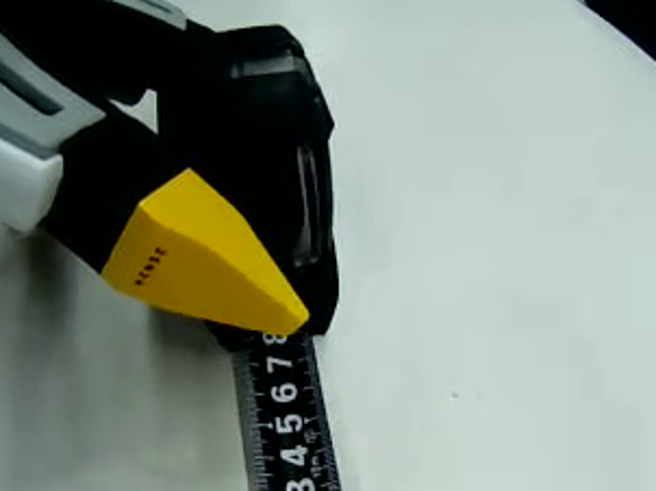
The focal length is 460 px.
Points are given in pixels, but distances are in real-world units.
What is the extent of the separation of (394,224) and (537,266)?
0.198ft

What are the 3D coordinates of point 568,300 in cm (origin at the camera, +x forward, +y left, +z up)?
(16.3, -9.4, -1.8)

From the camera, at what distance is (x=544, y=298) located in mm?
163

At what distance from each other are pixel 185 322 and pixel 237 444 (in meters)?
0.049

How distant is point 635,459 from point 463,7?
0.345 meters

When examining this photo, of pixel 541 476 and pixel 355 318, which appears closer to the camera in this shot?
pixel 541 476

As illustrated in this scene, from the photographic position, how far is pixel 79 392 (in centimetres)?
14.1

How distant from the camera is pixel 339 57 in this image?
0.272 metres

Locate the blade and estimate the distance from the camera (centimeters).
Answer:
(292,442), 11.6 centimeters

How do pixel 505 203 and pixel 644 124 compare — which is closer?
pixel 505 203

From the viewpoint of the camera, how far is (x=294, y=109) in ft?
0.354

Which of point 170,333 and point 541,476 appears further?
point 170,333

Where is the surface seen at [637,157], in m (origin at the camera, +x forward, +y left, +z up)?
(0.225, -0.179, 0.061)

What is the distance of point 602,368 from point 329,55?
0.229m

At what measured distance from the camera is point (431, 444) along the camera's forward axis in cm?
13.0

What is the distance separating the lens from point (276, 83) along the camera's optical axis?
0.357ft

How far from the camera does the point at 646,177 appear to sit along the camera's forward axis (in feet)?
0.705

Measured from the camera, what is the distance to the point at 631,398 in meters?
0.137
